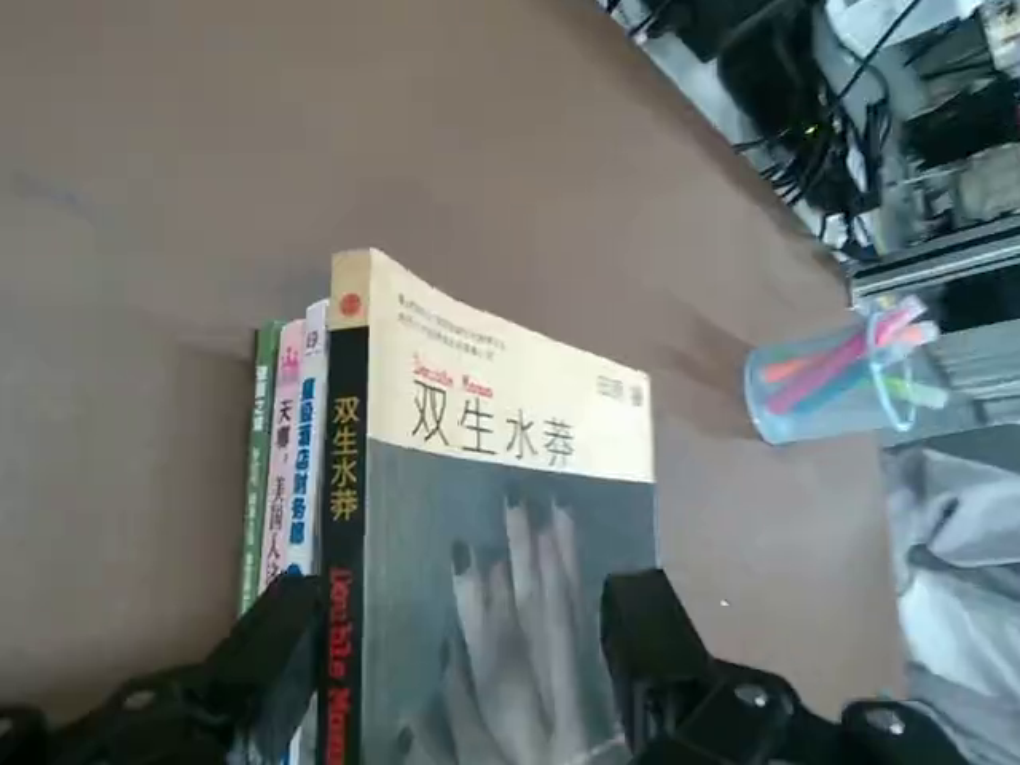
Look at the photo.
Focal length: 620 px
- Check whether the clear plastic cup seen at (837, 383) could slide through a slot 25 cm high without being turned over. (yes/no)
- yes
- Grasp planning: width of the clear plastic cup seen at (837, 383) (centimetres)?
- 7.7 cm
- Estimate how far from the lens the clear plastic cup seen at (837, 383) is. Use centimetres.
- 44.4 cm
